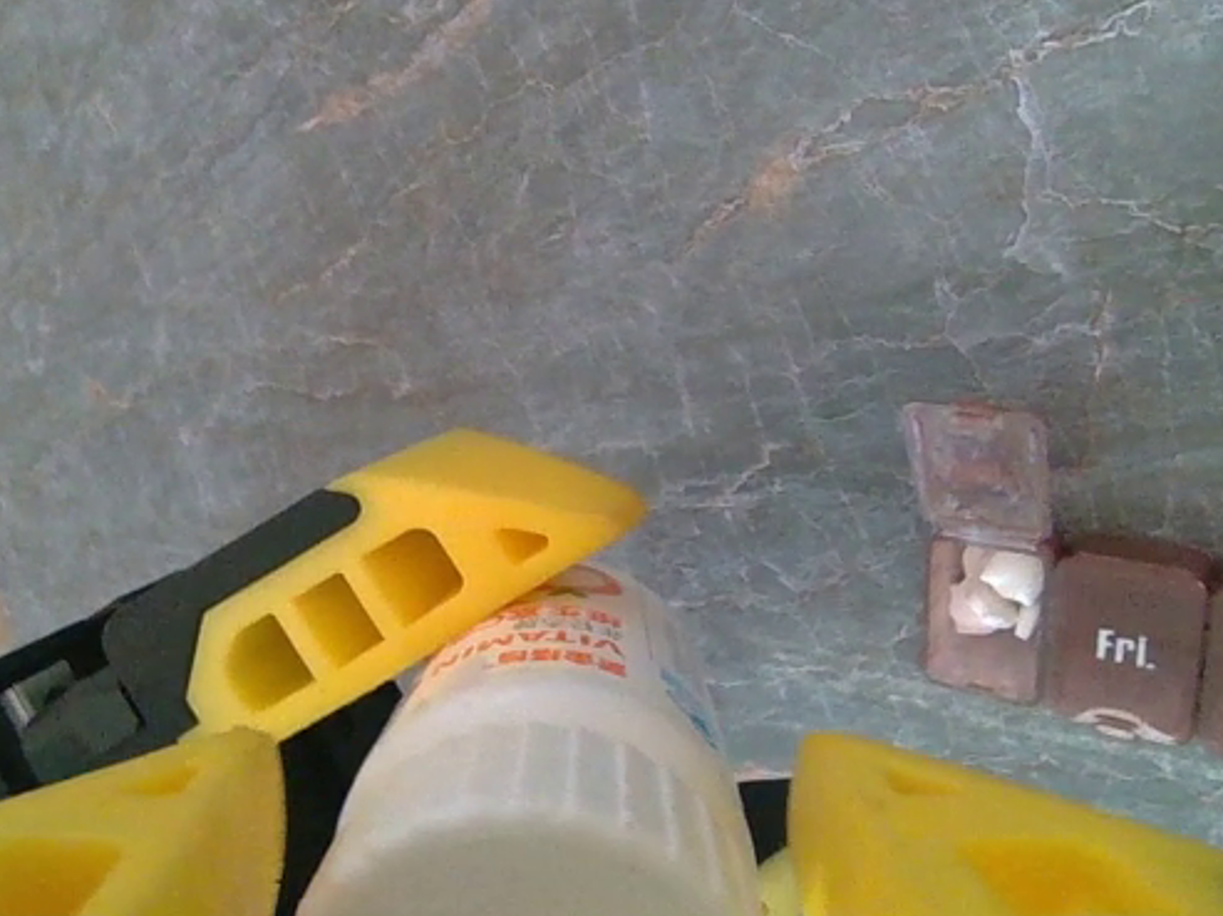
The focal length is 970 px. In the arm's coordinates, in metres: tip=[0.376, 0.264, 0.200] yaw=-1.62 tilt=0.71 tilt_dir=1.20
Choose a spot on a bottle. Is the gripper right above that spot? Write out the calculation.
Bottle: pixel (527, 820)
Spot straight below the gripper: (539, 778)
Gap right in the picture ≈ 0.010 m
Gap up in the picture ≈ 0.007 m (measured in the arm's xy plane; from this camera angle, the point appears below the landing spot)
Picture right, in the arm's axes = (cos(yaw), sin(yaw)) = (cos(-1.62), sin(-1.62)) = (-0.049, -0.999)
Picture up, in the arm's axes = (-sin(yaw), cos(yaw)) = (0.999, -0.049)
Move = gap right * picture right + gap up * picture up = 0.010 * (-0.049, -0.999) + 0.007 * (0.999, -0.049) = (0.007, -0.010) m
New position = tip + move = (0.376, 0.264) + (0.007, -0.010) = (0.383, 0.254) m
Length of the move = sqrt(0.007^2 + (-0.010)^2) = 0.012 m
Lined up (within 0.02 m)? 0.012 < 0.02, so yes
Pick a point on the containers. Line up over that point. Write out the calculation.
Containers: pixel (1122, 634)
Spot straight below the gripper: (539, 778)
Gap right in the picture ≈ 0.029 m
Gap up in the picture ≈ -0.039 m (measured in the arm's xy plane; from this camera angle, the point appears above the landing spot)
Picture right, in the arm's axes = (cos(yaw), sin(yaw)) = (cos(-1.62), sin(-1.62)) = (-0.049, -0.999)
Picture up, in the arm's axes = (-sin(yaw), cos(yaw)) = (0.999, -0.049)
Move = gap right * picture right + gap up * picture up = 0.029 * (-0.049, -0.999) + (-0.039) * (0.999, -0.049) = (-0.040, -0.027) m
New position = tip + move = (0.376, 0.264) + (-0.040, -0.027) = (0.336, 0.237) m
Length of the move = sqrt((-0.040)^2 + (-0.027)^2) = 0.048 m
Lined up before moving (within 0.02 m)? 0.048 >= 0.02, so no
